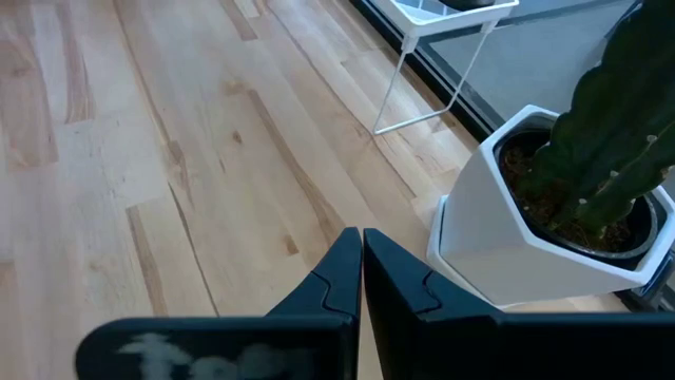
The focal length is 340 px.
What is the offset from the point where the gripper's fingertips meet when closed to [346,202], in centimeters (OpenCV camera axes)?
(0.1, -0.3, 25.5)

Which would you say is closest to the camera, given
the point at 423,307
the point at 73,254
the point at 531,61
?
the point at 423,307

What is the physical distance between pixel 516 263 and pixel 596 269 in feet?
0.14

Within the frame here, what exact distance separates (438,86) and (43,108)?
0.48m

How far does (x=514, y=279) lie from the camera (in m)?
0.25

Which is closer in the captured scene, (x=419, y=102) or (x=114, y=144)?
(x=114, y=144)

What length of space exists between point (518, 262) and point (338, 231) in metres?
0.17

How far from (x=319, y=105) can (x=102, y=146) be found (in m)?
0.25

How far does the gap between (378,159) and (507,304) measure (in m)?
0.20

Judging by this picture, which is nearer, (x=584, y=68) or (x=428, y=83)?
(x=428, y=83)

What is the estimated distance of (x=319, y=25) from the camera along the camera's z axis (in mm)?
530

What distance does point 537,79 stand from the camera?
6.563ft

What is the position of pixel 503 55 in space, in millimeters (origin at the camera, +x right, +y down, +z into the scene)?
(1030, -809, 2086)

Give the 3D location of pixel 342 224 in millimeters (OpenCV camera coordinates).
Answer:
(7, 37, 349)

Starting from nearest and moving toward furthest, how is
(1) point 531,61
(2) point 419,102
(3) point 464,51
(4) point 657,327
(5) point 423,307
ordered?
(4) point 657,327
(5) point 423,307
(2) point 419,102
(3) point 464,51
(1) point 531,61

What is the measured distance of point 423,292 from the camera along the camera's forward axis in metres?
0.07

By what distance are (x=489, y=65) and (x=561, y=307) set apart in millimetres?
2001

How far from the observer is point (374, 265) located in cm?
8.5

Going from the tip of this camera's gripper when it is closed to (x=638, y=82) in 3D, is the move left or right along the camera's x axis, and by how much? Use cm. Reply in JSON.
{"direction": "right", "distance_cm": 14.0}

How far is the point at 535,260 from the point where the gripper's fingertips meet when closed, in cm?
16.3

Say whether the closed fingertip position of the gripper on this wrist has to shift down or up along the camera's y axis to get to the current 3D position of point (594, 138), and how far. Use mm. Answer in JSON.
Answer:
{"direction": "up", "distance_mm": 46}

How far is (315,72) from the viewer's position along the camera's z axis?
0.47m

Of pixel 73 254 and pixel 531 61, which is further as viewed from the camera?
pixel 531 61

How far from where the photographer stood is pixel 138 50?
445mm

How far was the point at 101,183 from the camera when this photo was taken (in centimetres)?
33.6

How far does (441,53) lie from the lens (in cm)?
50.9

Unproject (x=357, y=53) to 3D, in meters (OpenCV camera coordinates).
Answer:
(0.031, -0.198, 0.507)
